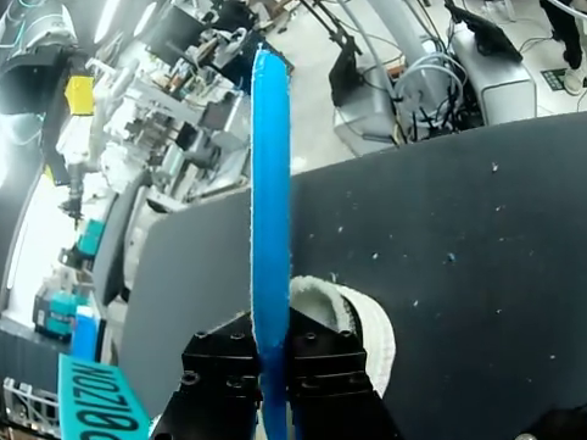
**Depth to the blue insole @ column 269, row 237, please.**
That's 7.6 cm.

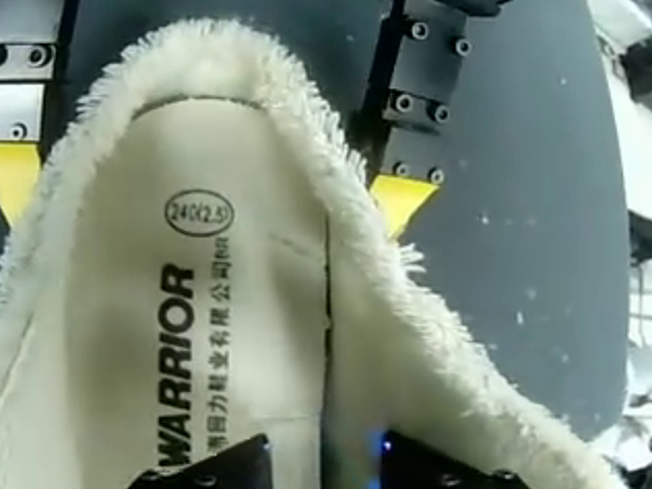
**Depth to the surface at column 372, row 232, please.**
That's 9.7 cm.

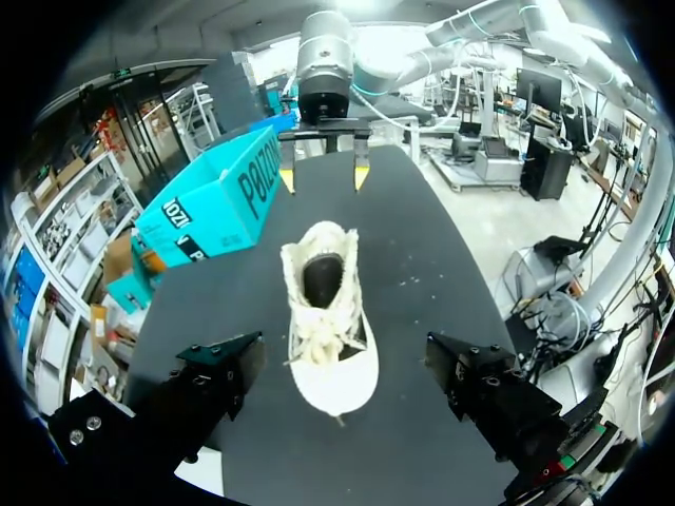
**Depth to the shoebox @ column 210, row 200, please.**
That's 33.4 cm.

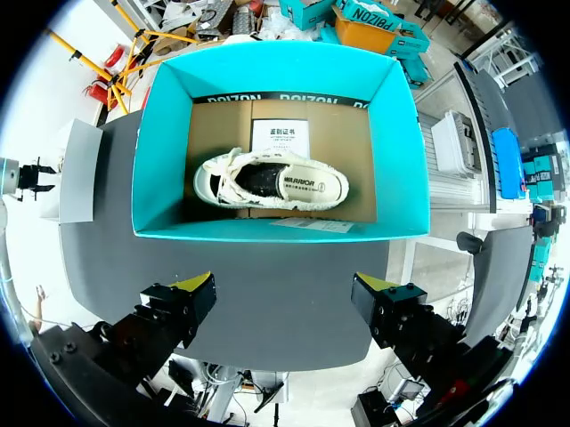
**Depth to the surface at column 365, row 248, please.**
That's 35.0 cm.

